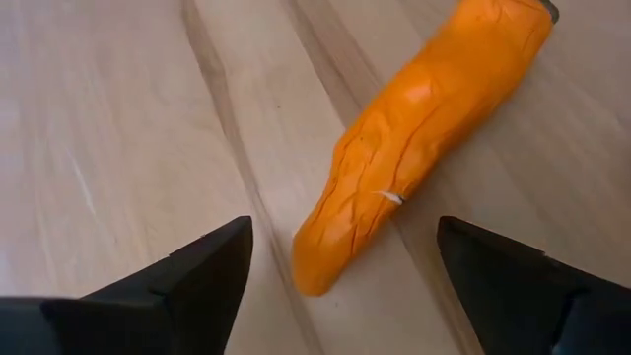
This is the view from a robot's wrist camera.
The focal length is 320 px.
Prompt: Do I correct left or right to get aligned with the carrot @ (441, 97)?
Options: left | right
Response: right

